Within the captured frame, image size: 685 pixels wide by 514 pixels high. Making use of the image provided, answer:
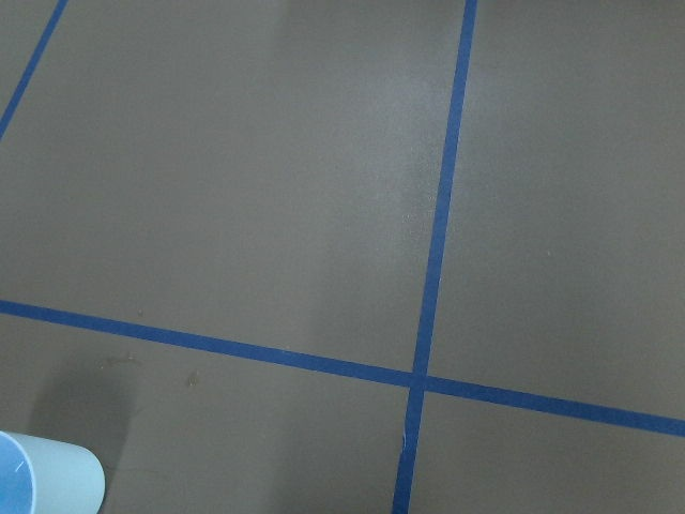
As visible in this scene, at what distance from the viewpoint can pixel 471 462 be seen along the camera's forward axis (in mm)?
309

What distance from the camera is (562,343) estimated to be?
325 millimetres

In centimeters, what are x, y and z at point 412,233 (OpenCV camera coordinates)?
(5.1, -1.5, 36.1)

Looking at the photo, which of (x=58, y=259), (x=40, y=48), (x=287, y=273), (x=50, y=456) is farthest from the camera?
(x=40, y=48)

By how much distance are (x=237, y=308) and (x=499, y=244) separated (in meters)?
0.19

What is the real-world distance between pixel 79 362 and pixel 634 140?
43.9 centimetres

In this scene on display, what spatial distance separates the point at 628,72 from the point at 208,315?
37.2 cm

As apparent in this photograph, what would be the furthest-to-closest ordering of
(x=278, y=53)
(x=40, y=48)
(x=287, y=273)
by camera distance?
(x=40, y=48), (x=278, y=53), (x=287, y=273)

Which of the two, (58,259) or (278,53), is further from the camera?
(278,53)

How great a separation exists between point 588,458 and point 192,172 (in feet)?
1.14

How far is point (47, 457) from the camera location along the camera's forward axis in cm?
27.9

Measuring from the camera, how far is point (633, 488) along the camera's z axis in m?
0.29

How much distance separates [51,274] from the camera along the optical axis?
0.39 m

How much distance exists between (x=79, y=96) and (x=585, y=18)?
44.1 cm

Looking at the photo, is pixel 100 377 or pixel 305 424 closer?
pixel 305 424

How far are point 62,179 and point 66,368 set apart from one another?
0.16 meters

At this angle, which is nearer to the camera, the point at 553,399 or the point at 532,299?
the point at 553,399

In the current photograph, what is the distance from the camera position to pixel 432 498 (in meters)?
0.30

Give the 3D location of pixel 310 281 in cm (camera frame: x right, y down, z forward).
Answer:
(-2.3, 1.9, 35.8)

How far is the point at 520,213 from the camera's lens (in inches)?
14.05

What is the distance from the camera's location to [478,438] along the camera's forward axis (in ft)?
1.02

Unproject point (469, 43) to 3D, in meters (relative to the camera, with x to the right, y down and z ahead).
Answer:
(0.105, -0.176, 0.411)

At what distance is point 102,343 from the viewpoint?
0.36m
